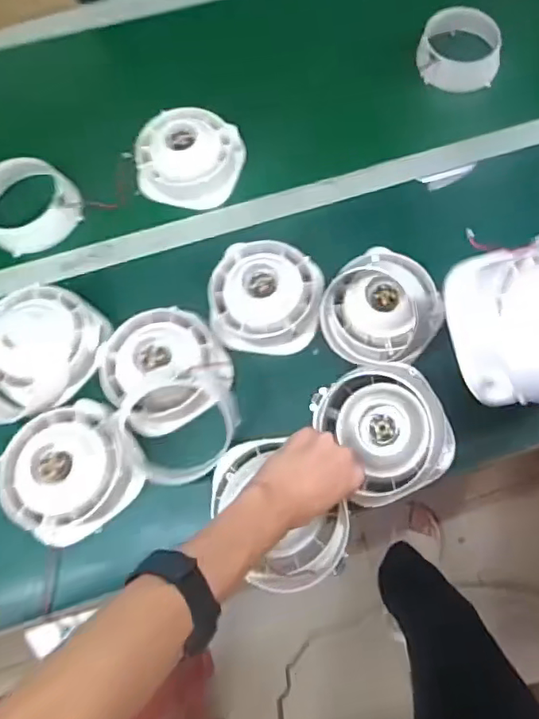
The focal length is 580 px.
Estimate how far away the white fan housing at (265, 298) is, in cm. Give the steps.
Edges: (207, 292), (323, 292)
Actual size ≈ 14.6 cm
Size in the image = 323 − 207 = 116 px
Distance from the camera = focal length × actual size / size in the image = 580 × 14.6 / 116 = 73.0 cm
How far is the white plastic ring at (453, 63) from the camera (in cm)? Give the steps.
Edges: (459, 6), (459, 94)
Actual size ≈ 13.3 cm
Size in the image = 94 − 6 = 88 px
Distance from the camera = focal length × actual size / size in the image = 580 × 13.3 / 88 = 87.7 cm
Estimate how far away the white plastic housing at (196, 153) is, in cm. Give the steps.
Edges: (133, 159), (246, 159)
Actual size ≈ 16.0 cm
Size in the image = 246 − 133 = 113 px
Distance from the camera = focal length × actual size / size in the image = 580 × 16.0 / 113 = 82.1 cm
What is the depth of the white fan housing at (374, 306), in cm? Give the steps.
Edges: (319, 309), (444, 309)
Actual size ≈ 15.1 cm
Size in the image = 444 − 319 = 125 px
Distance from the camera = focal length × actual size / size in the image = 580 × 15.1 / 125 = 70.1 cm
